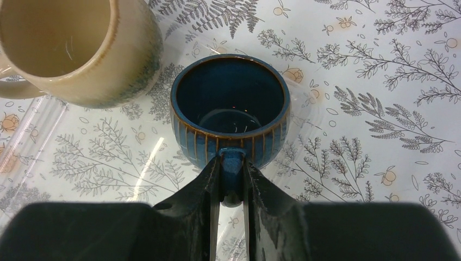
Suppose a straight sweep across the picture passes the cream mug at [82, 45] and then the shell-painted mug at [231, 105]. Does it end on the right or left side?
right
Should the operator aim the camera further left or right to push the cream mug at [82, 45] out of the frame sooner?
right
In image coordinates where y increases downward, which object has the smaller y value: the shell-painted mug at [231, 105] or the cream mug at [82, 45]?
the cream mug
